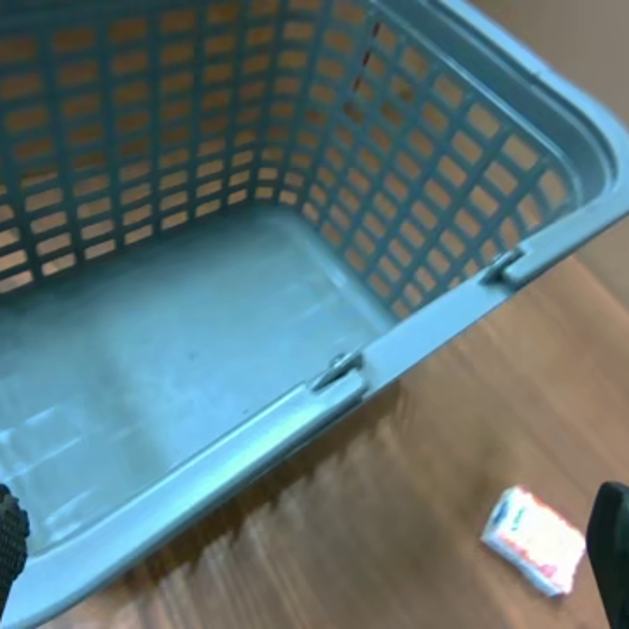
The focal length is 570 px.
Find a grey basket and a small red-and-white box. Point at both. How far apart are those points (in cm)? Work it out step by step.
Grey basket: at (133, 219), depth ≈ 48.1 cm
Small red-and-white box: at (533, 535), depth ≈ 44.8 cm
Gap across the image ≈ 41.6 cm
Depth gap = 48.1 − 44.8 = 3.3 cm
Total distance = √(gap across the image² + depth gap²) = √(41.6² + 3.3²) = 41.7 cm
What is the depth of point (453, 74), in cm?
39.3
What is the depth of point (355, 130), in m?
0.480
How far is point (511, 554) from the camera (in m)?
0.448
